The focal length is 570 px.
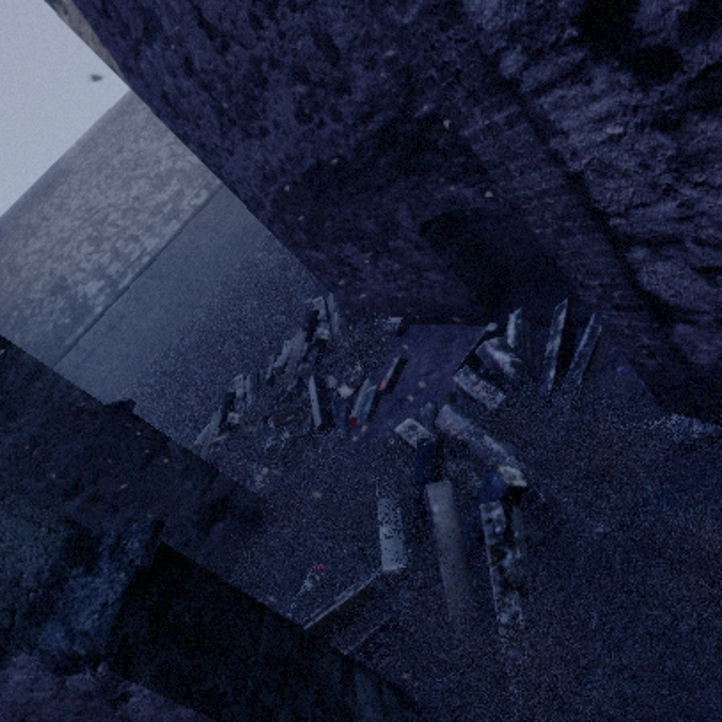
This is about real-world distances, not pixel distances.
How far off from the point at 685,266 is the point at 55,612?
2849 mm

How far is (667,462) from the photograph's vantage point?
3.31 meters

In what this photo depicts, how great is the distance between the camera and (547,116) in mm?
2326

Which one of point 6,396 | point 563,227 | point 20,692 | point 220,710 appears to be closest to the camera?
point 20,692

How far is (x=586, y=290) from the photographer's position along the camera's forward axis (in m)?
3.08

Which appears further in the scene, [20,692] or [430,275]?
[430,275]

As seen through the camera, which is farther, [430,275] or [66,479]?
[430,275]

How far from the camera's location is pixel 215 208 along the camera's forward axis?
26571 millimetres

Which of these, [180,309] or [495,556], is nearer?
[495,556]

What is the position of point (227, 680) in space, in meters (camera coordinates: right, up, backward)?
(-0.54, -1.31, -2.23)

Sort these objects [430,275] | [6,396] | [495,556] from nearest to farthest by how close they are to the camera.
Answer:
[495,556], [6,396], [430,275]

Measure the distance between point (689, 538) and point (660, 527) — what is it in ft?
1.26

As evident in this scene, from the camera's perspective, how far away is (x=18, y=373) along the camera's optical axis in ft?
15.8

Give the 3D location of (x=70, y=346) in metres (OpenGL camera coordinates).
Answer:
(-12.52, 0.53, -24.45)

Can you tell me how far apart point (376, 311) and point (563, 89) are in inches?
238

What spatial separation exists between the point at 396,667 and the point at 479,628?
23.5 inches

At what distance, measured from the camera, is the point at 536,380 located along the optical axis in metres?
4.84

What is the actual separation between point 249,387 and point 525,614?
23.7 ft

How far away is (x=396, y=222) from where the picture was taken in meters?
5.66

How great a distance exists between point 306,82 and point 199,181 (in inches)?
940

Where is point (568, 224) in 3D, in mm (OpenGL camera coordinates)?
(987, 639, -2755)

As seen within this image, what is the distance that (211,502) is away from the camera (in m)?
5.63

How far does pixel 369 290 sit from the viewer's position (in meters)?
7.67
